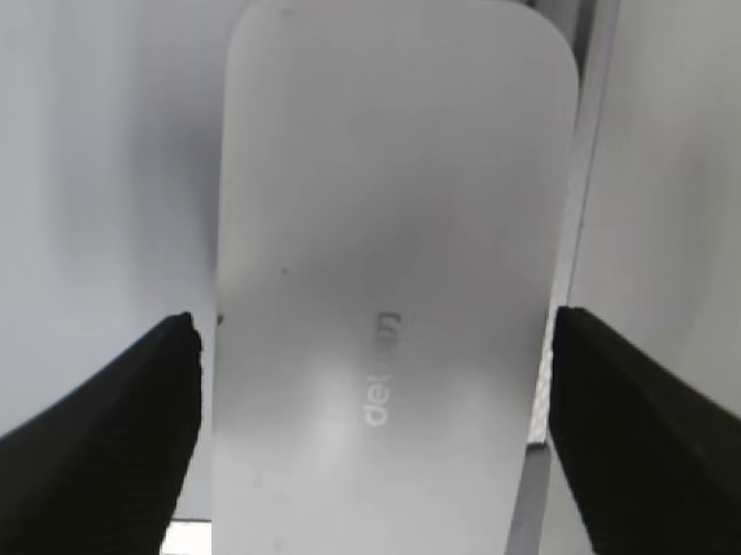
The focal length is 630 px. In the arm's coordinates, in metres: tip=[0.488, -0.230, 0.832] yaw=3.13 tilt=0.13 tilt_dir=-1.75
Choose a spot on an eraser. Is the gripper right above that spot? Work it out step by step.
Eraser: at (392, 257)
Going straight down, the gripper lands at: (373, 338)
Offset right in the image ≈ 0.005 m
Offset up in the image ≈ 0.017 m
Image right, in the arm's axes = (cos(yaw), sin(yaw)) = (cos(3.13), sin(3.13)) = (-1.000, 0.012)
Image up, in the arm's axes = (-sin(yaw), cos(yaw)) = (-0.012, -1.000)
Move = offset right × image right + offset up × image up = 0.005 × (-1.000, 0.012) + 0.017 × (-0.012, -1.000) = (-0.005, -0.017) m
New position = tip + move = (0.488, -0.230) + (-0.005, -0.017) = (0.483, -0.247) m
Distance to move = √((-0.005)² + (-0.017)²) = 0.018 m
Lined up (within 0.02 m)? 0.018 < 0.02, so yes
